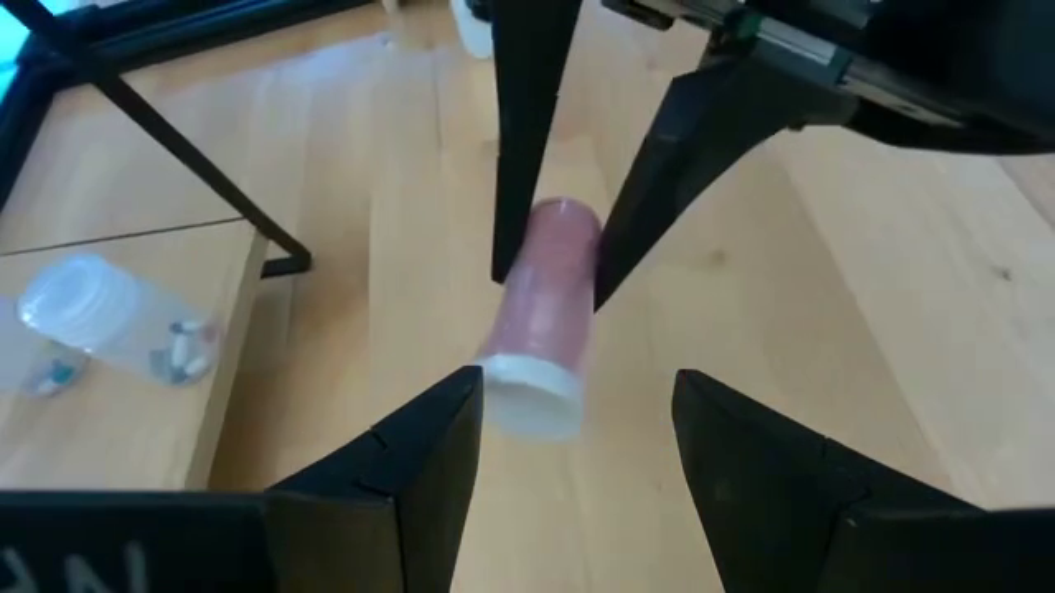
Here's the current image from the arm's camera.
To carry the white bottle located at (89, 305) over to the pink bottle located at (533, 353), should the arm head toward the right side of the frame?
yes
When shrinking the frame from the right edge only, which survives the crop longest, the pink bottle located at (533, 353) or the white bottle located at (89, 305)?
the white bottle
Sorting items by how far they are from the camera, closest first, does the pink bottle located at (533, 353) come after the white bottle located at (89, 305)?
no
